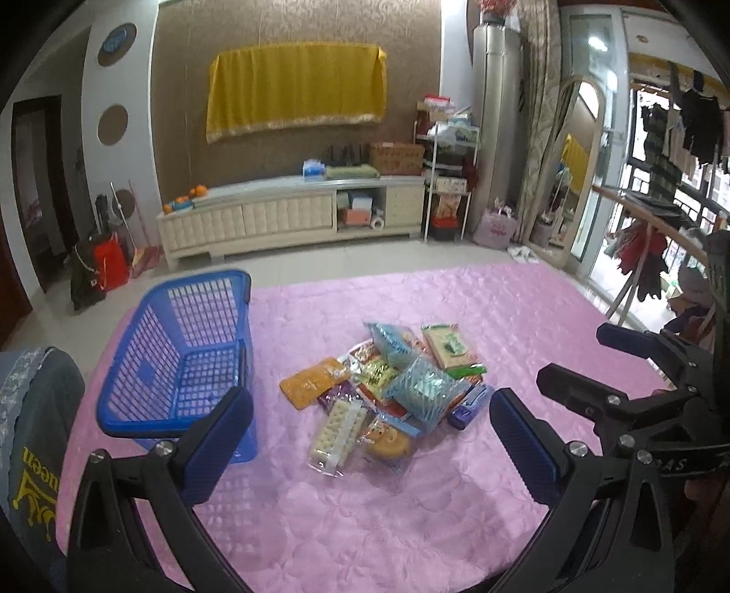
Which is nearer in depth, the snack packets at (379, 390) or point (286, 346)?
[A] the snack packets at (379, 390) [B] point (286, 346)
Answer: [A] the snack packets at (379, 390)
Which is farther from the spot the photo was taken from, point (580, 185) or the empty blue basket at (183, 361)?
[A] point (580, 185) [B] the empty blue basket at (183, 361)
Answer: [A] point (580, 185)
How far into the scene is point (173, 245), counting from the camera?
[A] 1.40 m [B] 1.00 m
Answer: [A] 1.40 m
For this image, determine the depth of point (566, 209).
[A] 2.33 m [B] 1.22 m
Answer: [A] 2.33 m
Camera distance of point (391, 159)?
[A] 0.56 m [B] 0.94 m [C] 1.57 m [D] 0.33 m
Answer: [C] 1.57 m
